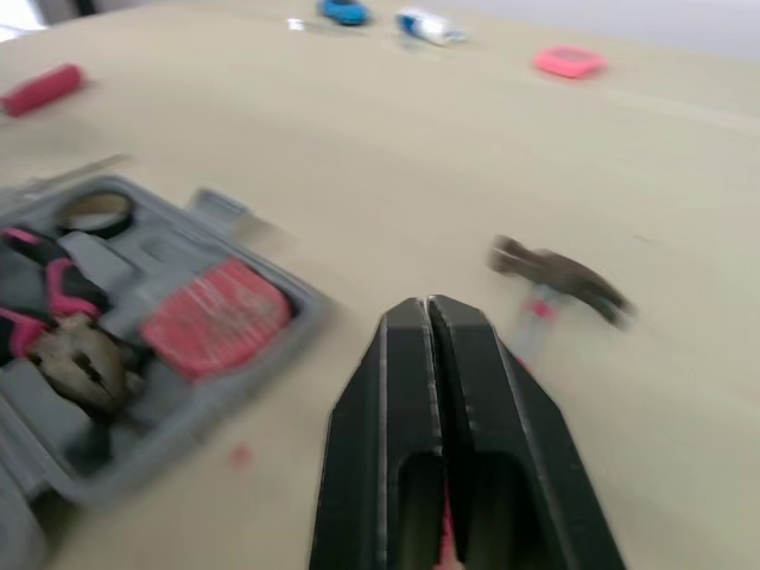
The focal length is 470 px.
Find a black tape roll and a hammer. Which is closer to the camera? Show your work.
Black tape roll: pixel (101, 213), depth: about 28.6 cm
Hammer: pixel (561, 278), depth: about 24.2 cm
Depths: 24.2 < 28.6
Answer: hammer
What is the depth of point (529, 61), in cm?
51.7
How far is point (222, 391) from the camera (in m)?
0.193
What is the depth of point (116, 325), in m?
0.224
